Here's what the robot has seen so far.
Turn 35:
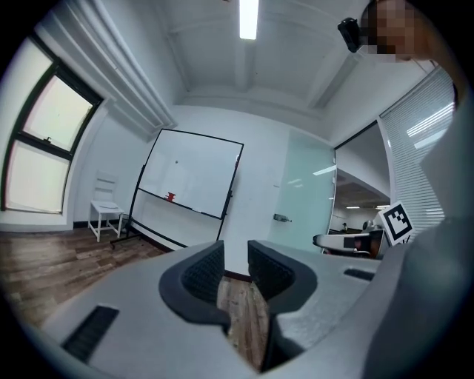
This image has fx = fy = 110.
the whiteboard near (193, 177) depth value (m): 1.25
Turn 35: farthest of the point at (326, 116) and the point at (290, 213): point at (326, 116)
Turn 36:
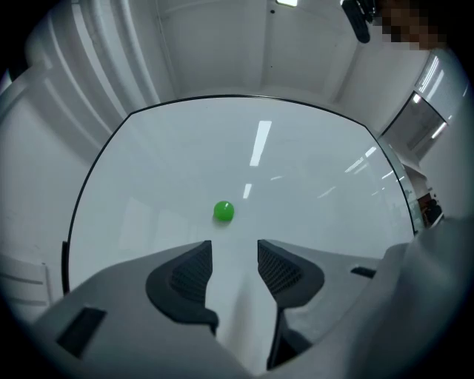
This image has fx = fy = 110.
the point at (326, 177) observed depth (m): 0.20
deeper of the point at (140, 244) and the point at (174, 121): point at (174, 121)
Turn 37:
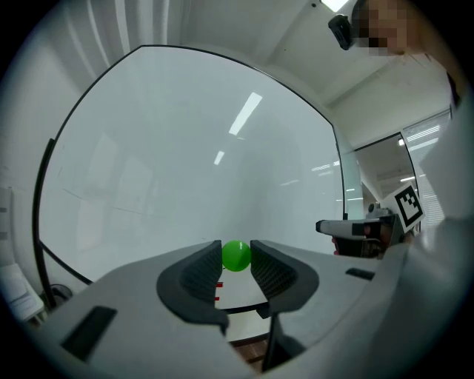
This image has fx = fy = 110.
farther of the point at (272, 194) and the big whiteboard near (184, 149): point at (272, 194)
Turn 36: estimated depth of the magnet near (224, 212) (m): 0.16
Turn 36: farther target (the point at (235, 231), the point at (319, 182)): point at (319, 182)
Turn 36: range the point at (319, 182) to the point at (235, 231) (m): 0.19
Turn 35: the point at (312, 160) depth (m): 1.57
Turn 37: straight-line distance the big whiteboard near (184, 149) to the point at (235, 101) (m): 0.22
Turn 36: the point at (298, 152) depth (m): 0.23
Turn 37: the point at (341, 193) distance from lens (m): 0.44
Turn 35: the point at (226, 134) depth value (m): 1.69
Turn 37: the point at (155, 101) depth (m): 0.21
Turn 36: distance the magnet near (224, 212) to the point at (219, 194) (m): 0.04
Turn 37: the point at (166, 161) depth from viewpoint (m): 0.21
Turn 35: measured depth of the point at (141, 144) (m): 1.58
